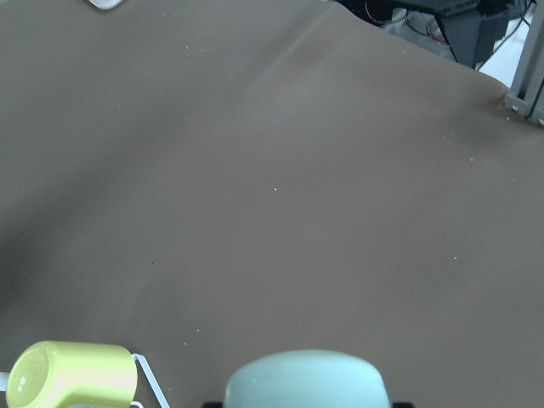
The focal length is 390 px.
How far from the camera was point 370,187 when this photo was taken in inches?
19.05

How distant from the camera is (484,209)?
1.417 ft

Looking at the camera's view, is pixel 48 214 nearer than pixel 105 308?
No

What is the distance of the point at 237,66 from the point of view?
0.660 m

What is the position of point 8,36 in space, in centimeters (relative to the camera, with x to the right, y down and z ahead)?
(-64.1, -40.1, 94.4)

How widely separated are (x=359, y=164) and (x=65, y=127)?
1.761ft

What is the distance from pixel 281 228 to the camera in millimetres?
492

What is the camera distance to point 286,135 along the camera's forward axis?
560 mm

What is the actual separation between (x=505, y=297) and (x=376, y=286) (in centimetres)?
12.3

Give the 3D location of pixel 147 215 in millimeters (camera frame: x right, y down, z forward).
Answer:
(-180, 18, 563)

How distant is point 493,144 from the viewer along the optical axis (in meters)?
0.464

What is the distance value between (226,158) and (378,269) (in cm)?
26.8

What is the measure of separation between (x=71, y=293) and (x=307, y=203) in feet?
1.126

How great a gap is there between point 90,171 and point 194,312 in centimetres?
32.1

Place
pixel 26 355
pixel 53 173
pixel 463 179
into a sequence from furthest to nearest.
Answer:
pixel 53 173, pixel 463 179, pixel 26 355

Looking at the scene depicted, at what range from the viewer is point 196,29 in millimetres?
742

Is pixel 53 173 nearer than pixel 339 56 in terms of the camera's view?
No

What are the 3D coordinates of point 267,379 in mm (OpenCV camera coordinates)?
(-2, 55, 123)

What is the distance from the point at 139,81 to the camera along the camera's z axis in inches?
28.22

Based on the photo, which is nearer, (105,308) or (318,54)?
(105,308)

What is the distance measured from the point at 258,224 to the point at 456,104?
296 mm

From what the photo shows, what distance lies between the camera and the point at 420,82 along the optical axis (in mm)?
535

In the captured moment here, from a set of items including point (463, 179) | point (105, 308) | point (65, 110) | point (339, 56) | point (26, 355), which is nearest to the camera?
point (26, 355)
